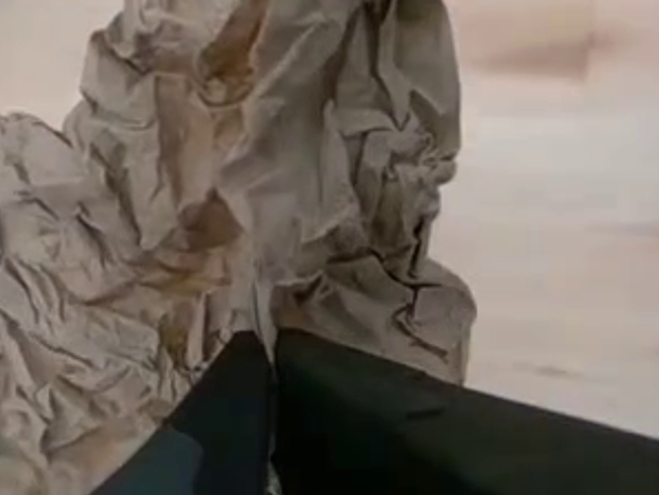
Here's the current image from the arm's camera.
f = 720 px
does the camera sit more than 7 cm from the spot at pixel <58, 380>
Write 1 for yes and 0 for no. 1
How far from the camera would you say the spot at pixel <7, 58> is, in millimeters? 281 mm
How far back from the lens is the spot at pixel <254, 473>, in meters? 0.065 m
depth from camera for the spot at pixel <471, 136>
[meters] 0.266 m
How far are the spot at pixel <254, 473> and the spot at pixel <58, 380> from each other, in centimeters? 7.7 cm
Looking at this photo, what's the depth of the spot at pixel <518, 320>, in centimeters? 25.9 cm
